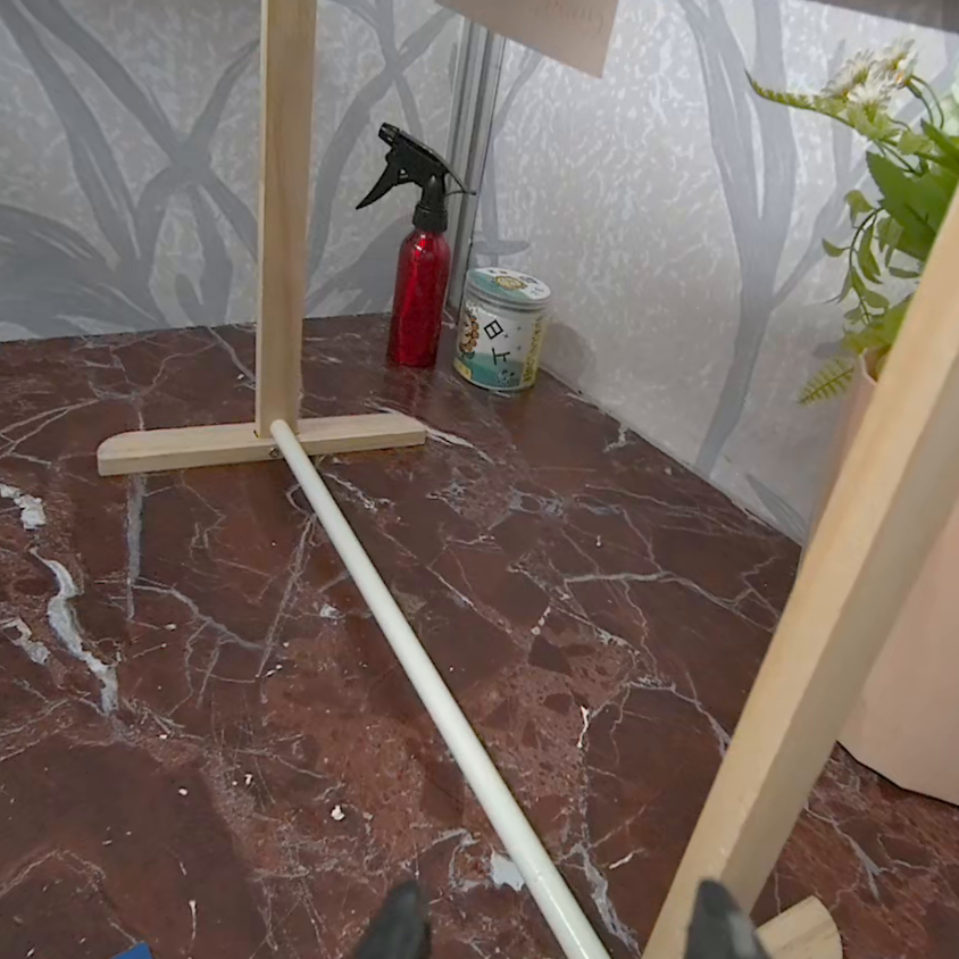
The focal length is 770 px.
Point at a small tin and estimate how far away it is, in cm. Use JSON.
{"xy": [505, 297], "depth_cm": 68.5}
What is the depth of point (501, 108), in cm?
82.3
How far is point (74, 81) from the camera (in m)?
0.602
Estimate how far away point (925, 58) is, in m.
0.531
